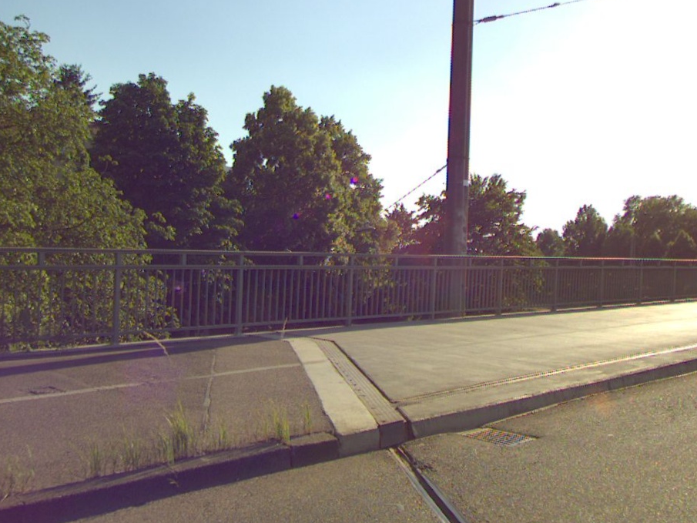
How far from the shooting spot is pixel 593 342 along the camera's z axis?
39.5 ft

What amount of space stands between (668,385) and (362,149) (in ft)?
191

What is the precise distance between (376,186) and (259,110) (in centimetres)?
2398

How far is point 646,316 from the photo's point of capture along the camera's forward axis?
17368 millimetres

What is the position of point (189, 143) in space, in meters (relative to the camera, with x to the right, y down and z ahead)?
(-7.38, -5.25, 34.70)

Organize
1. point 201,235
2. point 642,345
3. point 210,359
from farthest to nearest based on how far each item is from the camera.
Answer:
point 201,235
point 642,345
point 210,359

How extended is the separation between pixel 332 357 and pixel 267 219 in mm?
34823

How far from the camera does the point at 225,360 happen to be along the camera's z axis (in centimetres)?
860

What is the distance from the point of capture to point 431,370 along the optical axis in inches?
343

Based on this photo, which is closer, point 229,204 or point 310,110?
point 229,204

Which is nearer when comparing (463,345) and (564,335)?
(463,345)

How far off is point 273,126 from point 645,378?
35688 mm

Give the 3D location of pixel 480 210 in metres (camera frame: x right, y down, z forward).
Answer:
(9.15, -3.53, 56.43)

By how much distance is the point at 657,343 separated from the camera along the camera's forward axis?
40.9 feet

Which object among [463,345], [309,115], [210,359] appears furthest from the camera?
[309,115]

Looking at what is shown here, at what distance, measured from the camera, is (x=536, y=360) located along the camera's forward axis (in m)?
9.96

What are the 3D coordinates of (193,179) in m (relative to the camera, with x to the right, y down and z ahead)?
(-7.21, -3.66, 34.82)

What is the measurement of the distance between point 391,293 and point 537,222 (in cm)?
4728

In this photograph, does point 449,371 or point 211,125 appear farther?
point 211,125

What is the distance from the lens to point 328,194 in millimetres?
44046

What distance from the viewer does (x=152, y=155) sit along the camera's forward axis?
111ft

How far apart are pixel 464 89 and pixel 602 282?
6.93m

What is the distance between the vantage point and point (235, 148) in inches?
1819
